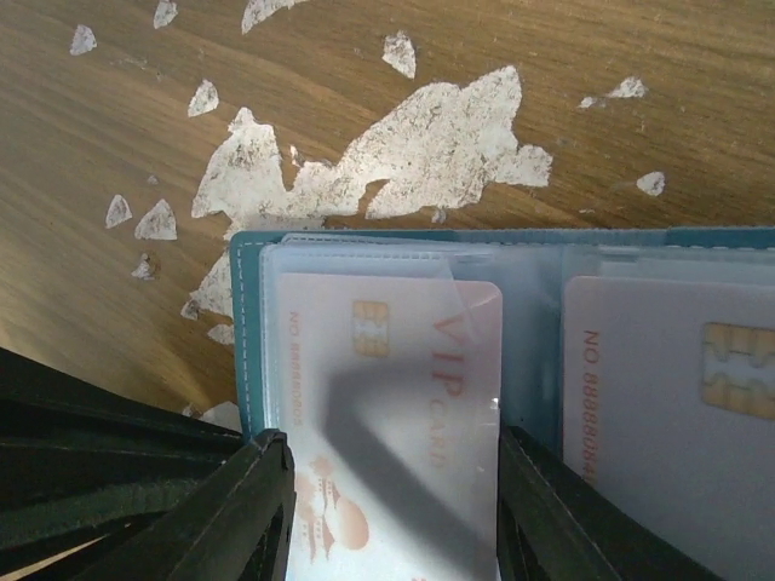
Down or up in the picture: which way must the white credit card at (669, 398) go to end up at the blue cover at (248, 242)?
Up.
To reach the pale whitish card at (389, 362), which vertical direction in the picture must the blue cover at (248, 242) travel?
Down.
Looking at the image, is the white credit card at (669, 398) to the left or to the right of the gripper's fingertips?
Right.
